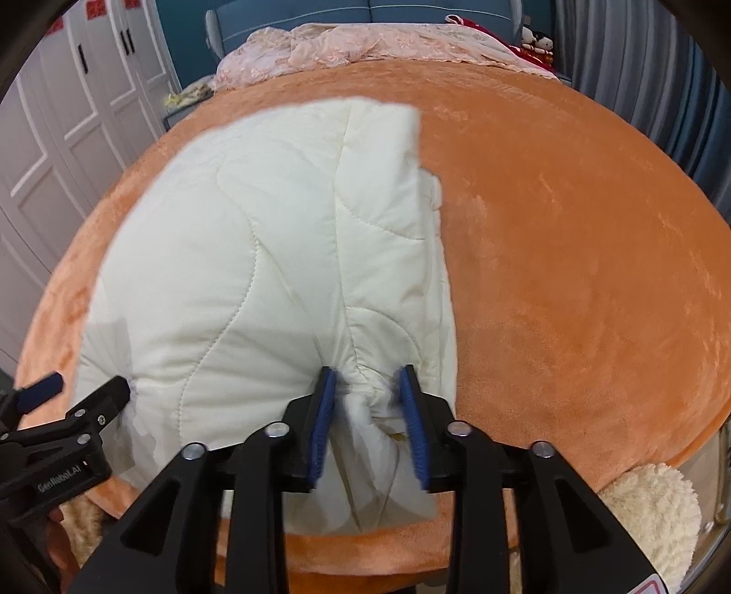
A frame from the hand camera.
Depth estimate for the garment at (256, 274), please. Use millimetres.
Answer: 112 mm
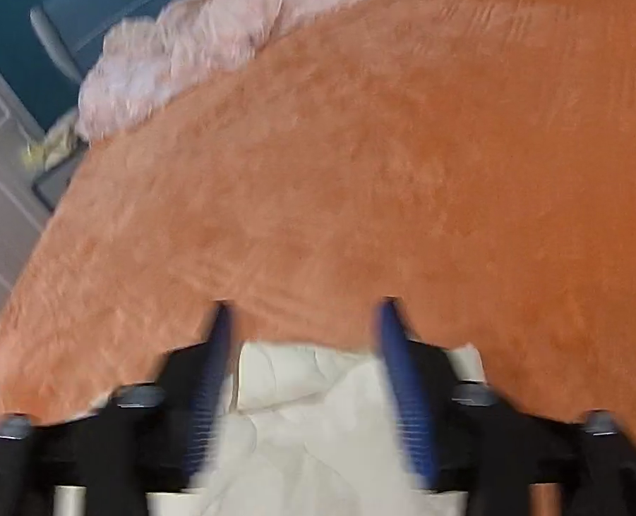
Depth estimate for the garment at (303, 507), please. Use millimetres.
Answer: 245 mm
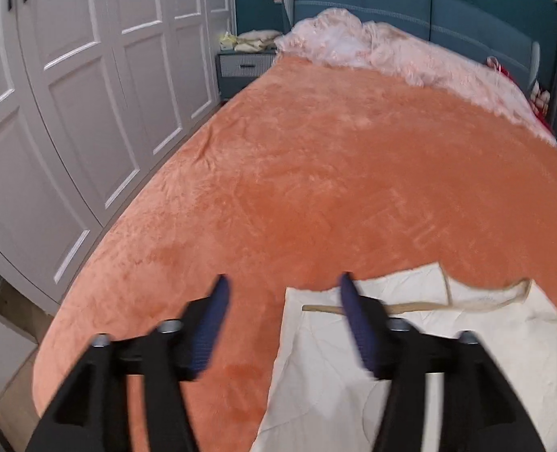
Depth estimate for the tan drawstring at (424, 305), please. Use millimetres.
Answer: 241 mm
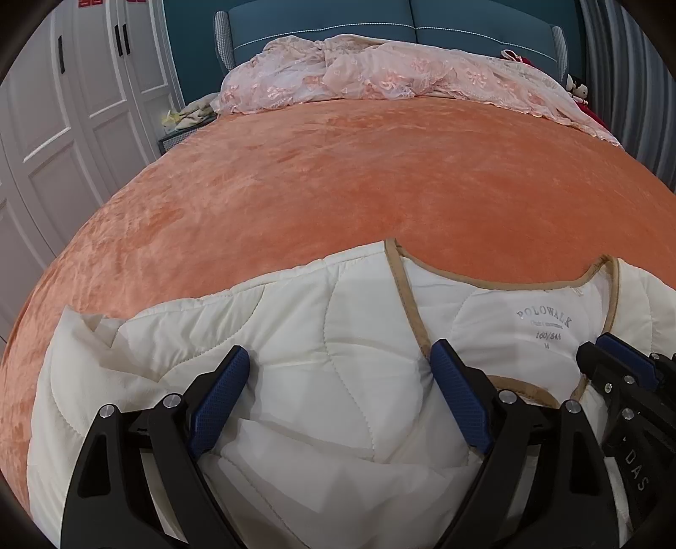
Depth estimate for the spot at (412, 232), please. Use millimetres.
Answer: 169 mm
